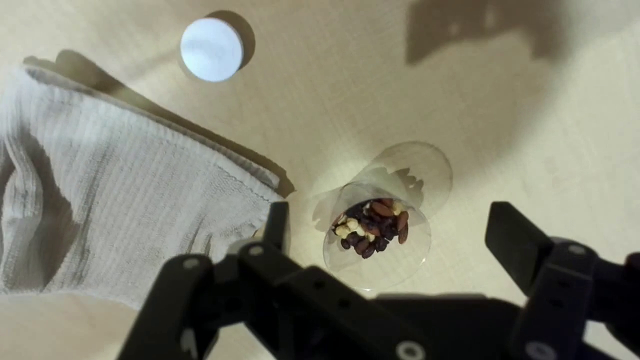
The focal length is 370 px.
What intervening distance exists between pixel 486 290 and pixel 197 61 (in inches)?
14.93

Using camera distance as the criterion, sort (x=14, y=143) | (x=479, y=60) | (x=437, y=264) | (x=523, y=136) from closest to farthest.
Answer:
(x=14, y=143) < (x=479, y=60) < (x=523, y=136) < (x=437, y=264)

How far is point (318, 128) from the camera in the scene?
0.319 m

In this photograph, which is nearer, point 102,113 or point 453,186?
point 102,113

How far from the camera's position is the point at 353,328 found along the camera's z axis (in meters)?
0.076

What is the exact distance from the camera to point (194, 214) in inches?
12.93

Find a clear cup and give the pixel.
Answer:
(378,250)

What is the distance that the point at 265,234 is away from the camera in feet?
0.420

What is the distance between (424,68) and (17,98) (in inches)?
12.01

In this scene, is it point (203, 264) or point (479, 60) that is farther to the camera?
point (479, 60)

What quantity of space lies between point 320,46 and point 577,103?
0.243 m

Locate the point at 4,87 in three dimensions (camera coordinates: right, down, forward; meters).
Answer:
(-0.238, -0.070, 0.275)

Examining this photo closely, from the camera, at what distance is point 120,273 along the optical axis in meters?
0.343

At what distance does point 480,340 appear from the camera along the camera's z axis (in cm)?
8.3

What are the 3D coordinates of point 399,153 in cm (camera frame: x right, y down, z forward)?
(7.1, -2.5, 33.7)

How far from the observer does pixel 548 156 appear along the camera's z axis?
14.04 inches

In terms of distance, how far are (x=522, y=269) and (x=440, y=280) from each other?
28.6 centimetres

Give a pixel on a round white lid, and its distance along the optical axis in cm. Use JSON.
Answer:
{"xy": [211, 49], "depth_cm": 26.6}

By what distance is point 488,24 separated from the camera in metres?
0.301
